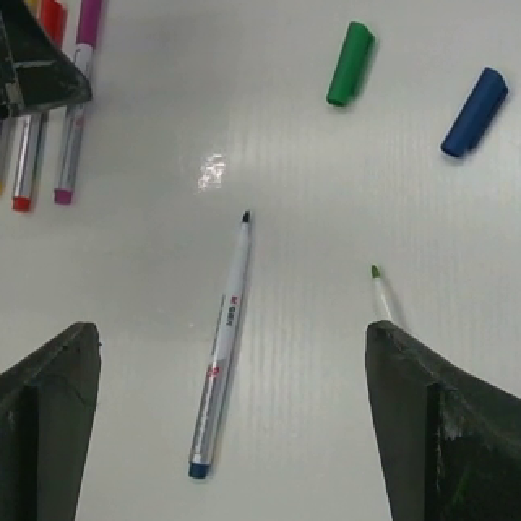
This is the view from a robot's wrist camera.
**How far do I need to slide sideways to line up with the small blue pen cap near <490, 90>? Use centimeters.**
Probably 11.6 centimeters right.

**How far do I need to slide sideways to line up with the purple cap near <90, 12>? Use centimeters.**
Probably 8.9 centimeters left.

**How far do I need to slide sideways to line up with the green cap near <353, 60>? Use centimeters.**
Probably 5.9 centimeters right.

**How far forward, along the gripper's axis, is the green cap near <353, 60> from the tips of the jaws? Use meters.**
That'd be 0.196 meters.

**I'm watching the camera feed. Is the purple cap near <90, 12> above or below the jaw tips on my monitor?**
The purple cap near <90, 12> appears above the jaw tips in the picture.

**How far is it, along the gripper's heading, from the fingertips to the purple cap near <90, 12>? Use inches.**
11.4 inches in the pointing direction.

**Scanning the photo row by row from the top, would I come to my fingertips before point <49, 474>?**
Yes.

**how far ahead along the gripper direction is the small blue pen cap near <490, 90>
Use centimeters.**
About 16.0 centimeters.

